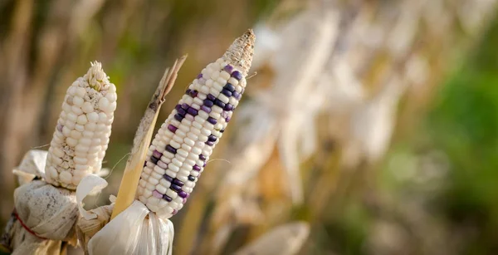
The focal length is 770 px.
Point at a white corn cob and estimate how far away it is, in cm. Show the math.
Pixel: (193, 129)
Edge pixels: (150, 209), (250, 30)
Span in pixels = √((250 - 150)² + (209 - 30)²) = 205 px
Real span ≈ 15.5 cm
Depth = focal length × real span / span in pixels = 770 × 15.5 / 205 = 58.2 cm
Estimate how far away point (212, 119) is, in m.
0.580
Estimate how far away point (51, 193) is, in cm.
59.5
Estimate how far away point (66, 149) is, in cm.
58.5
